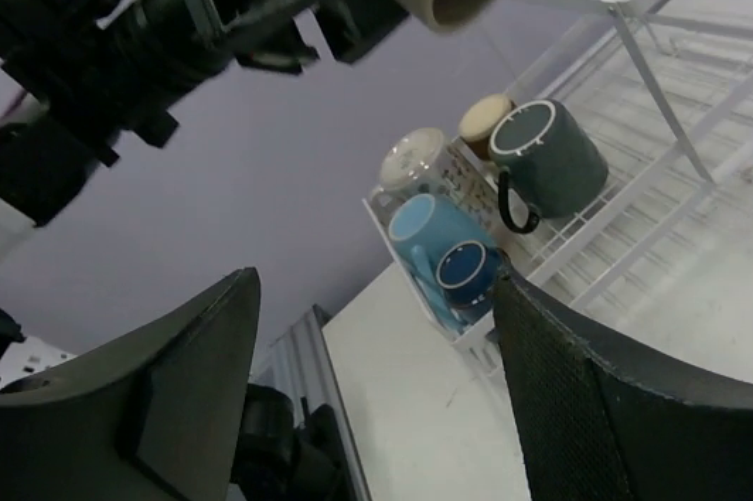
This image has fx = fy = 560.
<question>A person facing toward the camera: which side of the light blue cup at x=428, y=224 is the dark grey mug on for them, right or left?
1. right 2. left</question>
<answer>2. left</answer>
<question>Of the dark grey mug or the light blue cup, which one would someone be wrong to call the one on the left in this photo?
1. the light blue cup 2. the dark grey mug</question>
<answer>2. the dark grey mug</answer>
